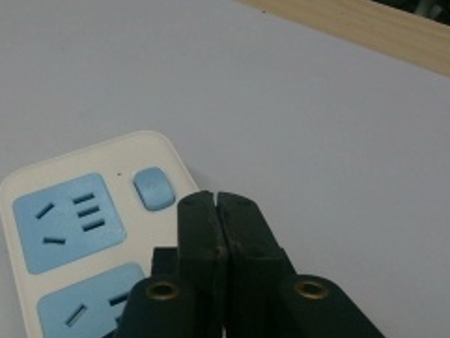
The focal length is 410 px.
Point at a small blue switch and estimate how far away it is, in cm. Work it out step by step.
Pixel: (154, 185)
Endpoints: (141, 195), (169, 181)
Size in the image = sqrt((169 - 141)**2 + (195 - 181)**2) = 31 px
True size ~ 1.2 cm
Distance from the camera = focal length * true size / size in the image = 410 * 1.2 / 31 = 15.9 cm
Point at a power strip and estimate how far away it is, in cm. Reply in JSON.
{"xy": [86, 202], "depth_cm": 14.6}
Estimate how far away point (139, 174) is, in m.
0.151
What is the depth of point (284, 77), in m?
0.230
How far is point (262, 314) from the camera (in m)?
0.078
